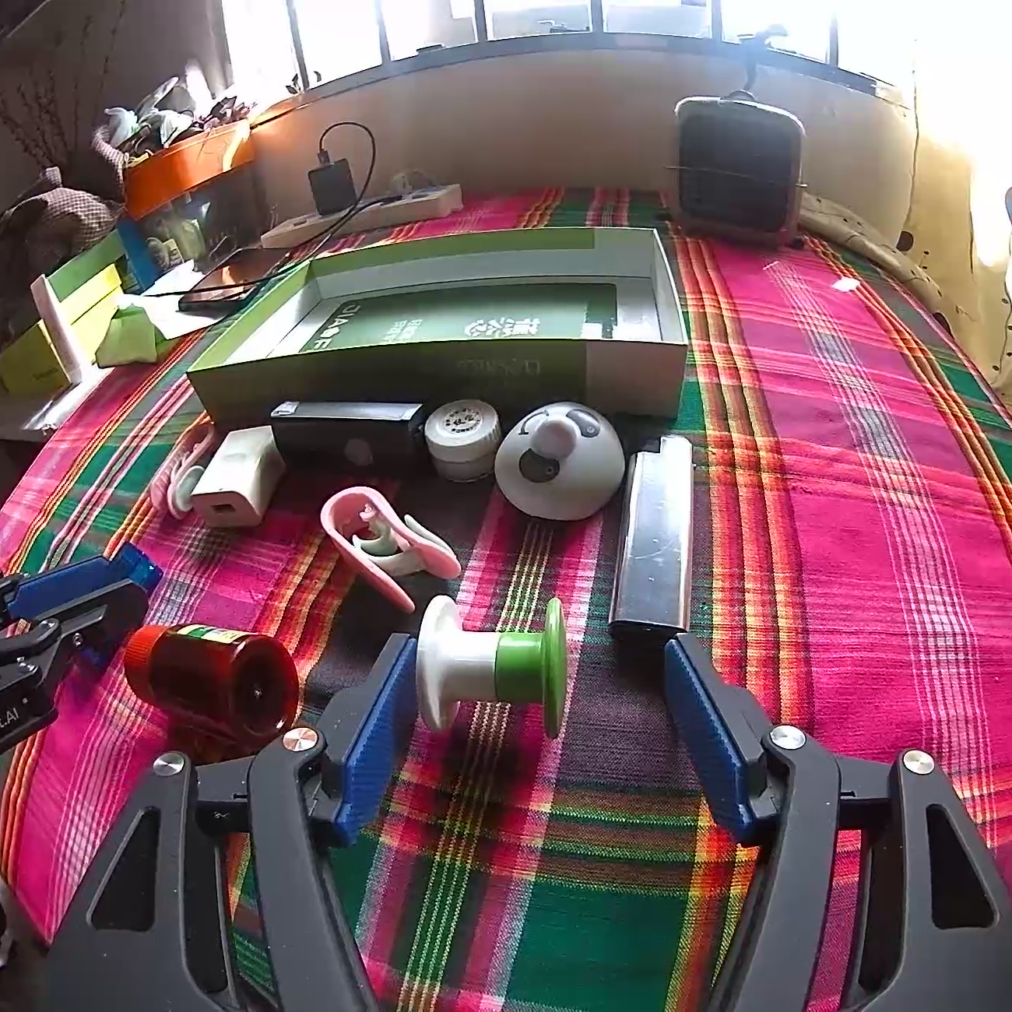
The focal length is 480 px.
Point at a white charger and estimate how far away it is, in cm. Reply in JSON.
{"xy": [240, 479], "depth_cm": 15.6}
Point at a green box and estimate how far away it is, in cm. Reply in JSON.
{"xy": [517, 321], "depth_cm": 24.3}
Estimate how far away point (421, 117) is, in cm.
43.5
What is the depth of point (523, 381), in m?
0.180
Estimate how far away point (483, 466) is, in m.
0.167
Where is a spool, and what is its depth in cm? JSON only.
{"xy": [461, 665], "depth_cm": 10.1}
